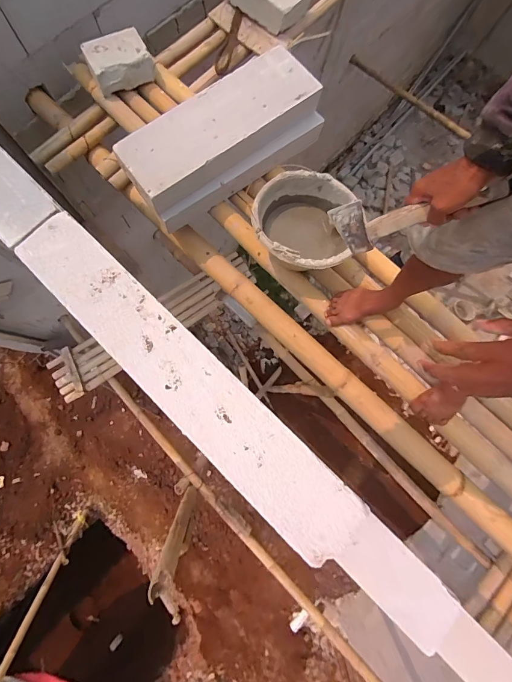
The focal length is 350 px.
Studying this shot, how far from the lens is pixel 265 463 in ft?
1.573

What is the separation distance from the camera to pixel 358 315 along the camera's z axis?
1.019 meters

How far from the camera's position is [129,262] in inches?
97.96

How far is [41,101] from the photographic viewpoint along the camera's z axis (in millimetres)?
1120

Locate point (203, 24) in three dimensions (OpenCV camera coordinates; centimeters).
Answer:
(-21.1, -125.9, 116.5)

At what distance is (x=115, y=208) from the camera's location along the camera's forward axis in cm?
201.3

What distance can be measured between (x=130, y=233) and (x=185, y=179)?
1.620 meters

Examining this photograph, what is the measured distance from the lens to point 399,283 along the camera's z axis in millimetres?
918

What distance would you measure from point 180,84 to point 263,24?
1.335ft

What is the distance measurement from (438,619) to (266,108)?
1.138 m

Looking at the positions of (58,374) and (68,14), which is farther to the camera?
(58,374)

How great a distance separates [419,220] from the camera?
1.786 feet

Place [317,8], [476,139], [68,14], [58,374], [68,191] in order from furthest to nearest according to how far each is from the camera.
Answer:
1. [58,374]
2. [68,191]
3. [317,8]
4. [68,14]
5. [476,139]

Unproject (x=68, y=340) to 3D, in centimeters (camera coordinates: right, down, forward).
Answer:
(-145.0, -3.9, 255.8)

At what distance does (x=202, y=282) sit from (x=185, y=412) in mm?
2281

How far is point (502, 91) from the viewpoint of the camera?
0.392m

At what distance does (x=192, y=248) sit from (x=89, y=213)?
1.127 m

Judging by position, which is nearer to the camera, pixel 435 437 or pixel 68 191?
pixel 435 437

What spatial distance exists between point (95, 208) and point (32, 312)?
830mm

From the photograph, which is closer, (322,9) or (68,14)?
(68,14)

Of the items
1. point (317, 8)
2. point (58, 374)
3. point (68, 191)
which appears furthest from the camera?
point (58, 374)

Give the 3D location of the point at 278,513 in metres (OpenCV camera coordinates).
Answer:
(0.020, 0.200, 0.475)

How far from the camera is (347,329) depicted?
109.4 cm
